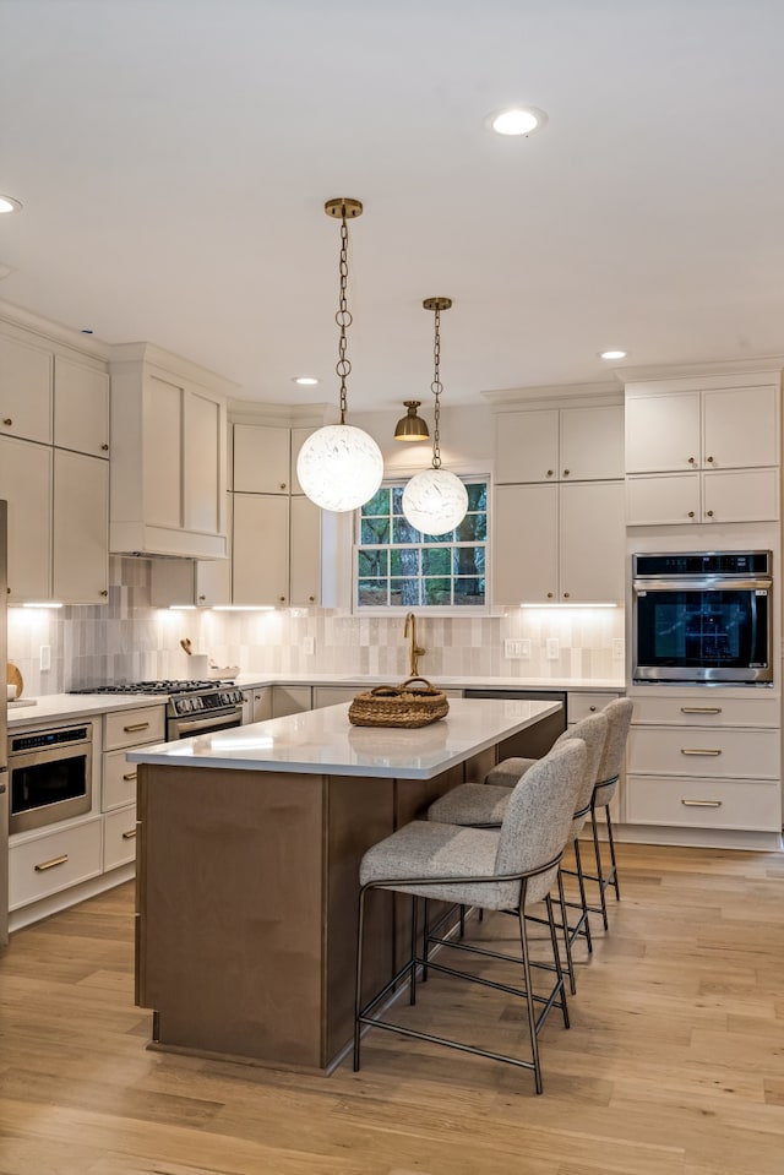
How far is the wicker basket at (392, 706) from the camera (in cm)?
354.5
